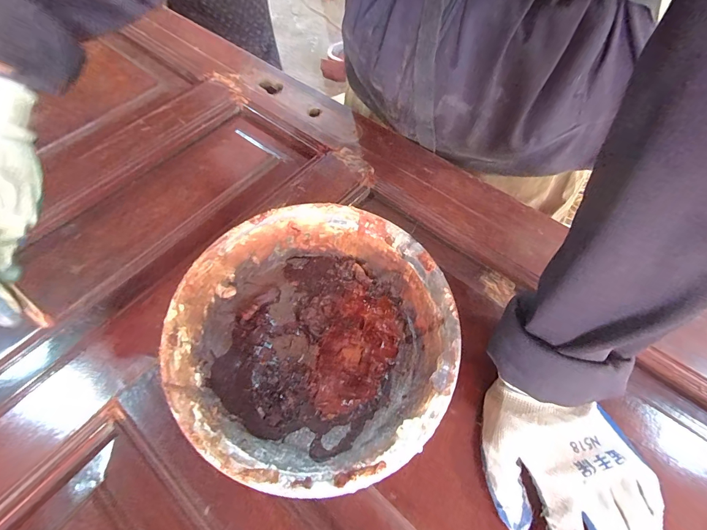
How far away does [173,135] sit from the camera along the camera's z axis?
18.45 inches

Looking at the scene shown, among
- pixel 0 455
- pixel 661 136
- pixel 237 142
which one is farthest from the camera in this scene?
pixel 237 142

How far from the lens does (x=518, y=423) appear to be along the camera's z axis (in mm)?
252

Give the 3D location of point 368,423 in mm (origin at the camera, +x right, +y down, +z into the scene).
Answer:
(11, 121, 260)

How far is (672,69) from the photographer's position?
0.397 ft

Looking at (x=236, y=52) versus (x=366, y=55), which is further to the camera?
(x=236, y=52)

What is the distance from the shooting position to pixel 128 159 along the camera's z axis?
0.45m

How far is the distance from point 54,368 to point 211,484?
0.19 metres

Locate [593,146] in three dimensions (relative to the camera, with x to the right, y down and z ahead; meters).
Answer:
(0.285, -0.140, 0.406)

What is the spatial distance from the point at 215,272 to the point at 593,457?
0.32 metres

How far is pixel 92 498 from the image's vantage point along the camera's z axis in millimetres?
269

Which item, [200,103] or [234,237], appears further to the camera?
[200,103]

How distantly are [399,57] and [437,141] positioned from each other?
0.333 feet

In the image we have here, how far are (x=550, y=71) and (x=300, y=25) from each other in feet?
7.30

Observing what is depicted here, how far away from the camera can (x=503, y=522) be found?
0.25m

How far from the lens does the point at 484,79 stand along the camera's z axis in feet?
1.12

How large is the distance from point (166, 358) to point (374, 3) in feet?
1.34

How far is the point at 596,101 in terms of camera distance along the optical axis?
371 mm

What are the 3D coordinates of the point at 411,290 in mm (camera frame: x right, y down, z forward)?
(51, 22, 301)

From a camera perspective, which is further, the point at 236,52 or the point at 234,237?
the point at 236,52

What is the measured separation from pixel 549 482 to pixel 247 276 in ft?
0.93

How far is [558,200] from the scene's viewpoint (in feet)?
1.49

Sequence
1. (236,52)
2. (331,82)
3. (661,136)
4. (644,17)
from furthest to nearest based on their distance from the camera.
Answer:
(331,82) > (236,52) > (644,17) > (661,136)
